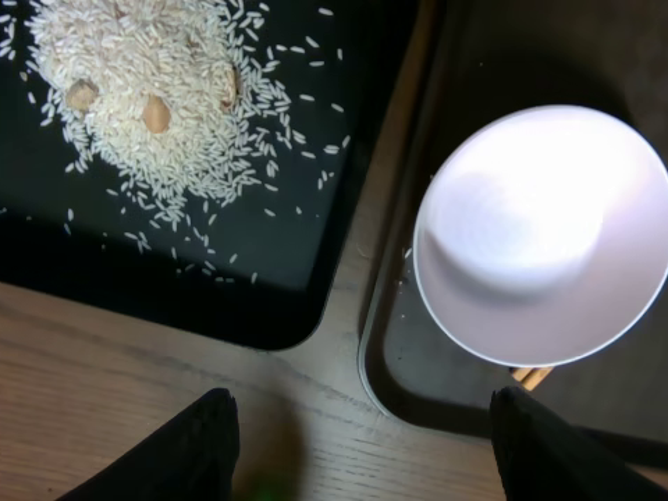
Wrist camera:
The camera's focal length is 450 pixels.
Question: hey which is further back, the surface at (x=263, y=45) or the surface at (x=81, y=319)
Answer: The surface at (x=81, y=319).

Question: Please estimate how far the surface at (x=137, y=219) lies from the surface at (x=486, y=75).
Answer: 19 cm.

Question: In three-dimensional space, how far apart are the surface at (x=263, y=45) and the surface at (x=187, y=156)?
Answer: 7 cm.

Question: What is the Euclidean distance between the surface at (x=164, y=39) and the surface at (x=326, y=102)?
Answer: 8 cm.

Question: Need depth of the surface at (x=187, y=156) from the camera.
Answer: 23 cm.

Question: camera to the surface at (x=164, y=39) distance pls
Answer: 22 cm.

Question: Where along the depth axis is the surface at (x=486, y=75), counting from the camera?
Answer: 22 cm.

